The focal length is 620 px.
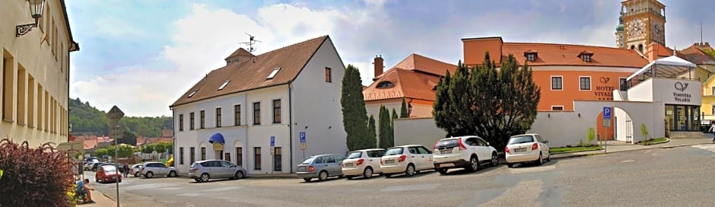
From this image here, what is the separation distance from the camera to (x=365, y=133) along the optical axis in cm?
4056

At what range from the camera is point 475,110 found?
31.2 meters

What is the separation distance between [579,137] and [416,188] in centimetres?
1910

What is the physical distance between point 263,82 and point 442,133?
547 inches

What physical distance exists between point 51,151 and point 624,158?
21335 mm

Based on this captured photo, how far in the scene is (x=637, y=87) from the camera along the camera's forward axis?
4247 cm

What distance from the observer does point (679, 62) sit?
4234 cm

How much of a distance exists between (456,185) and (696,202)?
816 centimetres

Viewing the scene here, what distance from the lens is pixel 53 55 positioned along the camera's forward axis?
845 inches

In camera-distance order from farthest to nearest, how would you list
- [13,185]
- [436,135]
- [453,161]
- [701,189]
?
[436,135] → [453,161] → [701,189] → [13,185]

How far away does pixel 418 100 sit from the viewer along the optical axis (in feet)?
166

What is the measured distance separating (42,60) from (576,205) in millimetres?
15097

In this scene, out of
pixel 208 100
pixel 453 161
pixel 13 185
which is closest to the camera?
pixel 13 185

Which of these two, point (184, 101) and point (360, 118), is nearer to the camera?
point (360, 118)

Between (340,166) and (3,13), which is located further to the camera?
(340,166)

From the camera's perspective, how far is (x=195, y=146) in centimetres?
5278

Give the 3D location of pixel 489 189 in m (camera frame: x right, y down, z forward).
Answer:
(3.69, 2.39, 17.31)

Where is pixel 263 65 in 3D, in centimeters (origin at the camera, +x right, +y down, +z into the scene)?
(-726, -291, 4784)

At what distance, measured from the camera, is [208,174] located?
38.3 metres

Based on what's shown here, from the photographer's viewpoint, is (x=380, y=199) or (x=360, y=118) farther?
(x=360, y=118)

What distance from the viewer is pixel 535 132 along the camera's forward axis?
35.2 meters

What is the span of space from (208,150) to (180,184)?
12933mm

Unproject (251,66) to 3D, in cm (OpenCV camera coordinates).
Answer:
(-864, -300, 5041)
